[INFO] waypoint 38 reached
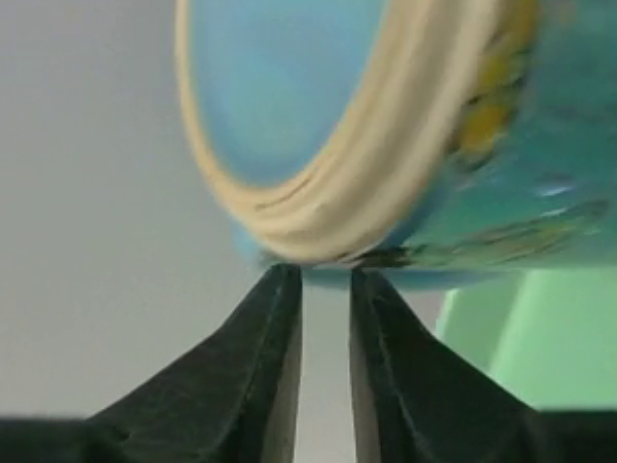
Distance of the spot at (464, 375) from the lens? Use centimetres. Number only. 9.4
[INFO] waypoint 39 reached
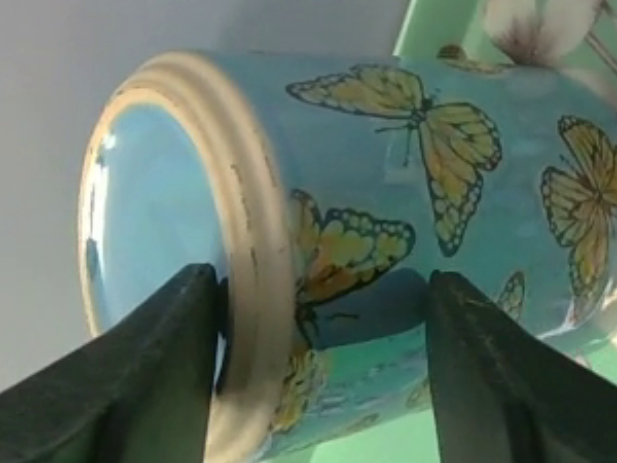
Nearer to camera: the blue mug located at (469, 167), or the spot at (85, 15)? blue mug located at (469, 167)
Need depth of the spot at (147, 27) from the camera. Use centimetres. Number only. 19.9
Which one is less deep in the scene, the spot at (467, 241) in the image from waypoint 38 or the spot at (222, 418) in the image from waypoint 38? spot at (222, 418) in the image from waypoint 38
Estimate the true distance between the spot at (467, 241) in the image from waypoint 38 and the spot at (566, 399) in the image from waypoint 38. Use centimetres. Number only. 11.7
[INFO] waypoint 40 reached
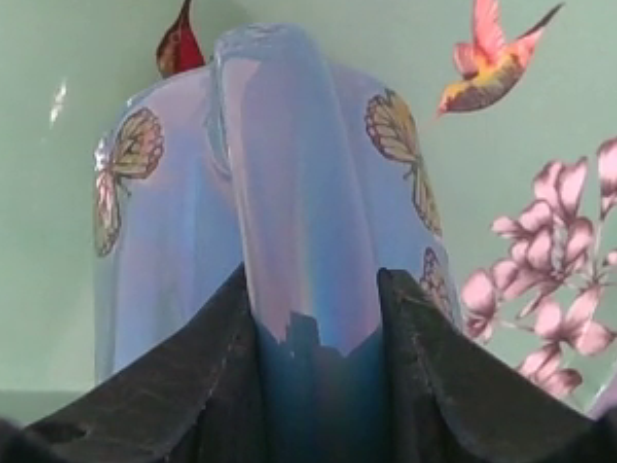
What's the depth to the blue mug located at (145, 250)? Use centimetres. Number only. 16.0
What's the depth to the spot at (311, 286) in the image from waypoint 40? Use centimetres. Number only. 11.5
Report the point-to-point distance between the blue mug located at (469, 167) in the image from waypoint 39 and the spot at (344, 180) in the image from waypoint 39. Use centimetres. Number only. 3.1
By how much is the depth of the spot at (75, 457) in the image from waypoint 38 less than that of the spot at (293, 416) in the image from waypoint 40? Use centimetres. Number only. 7.8
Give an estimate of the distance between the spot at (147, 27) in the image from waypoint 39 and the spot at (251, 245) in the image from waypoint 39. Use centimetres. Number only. 8.9
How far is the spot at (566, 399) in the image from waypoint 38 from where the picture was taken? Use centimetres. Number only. 20.9
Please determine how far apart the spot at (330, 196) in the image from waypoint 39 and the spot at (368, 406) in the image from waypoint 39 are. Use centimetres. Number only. 4.4
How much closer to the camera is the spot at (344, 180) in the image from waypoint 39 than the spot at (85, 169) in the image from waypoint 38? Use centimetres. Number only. 3.8
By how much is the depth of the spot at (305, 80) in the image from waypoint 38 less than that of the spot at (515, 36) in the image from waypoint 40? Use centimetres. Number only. 17.6
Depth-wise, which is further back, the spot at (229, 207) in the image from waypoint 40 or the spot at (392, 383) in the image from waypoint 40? spot at (229, 207) in the image from waypoint 40
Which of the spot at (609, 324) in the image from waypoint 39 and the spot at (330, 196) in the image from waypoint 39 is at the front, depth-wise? spot at (330, 196) in the image from waypoint 39
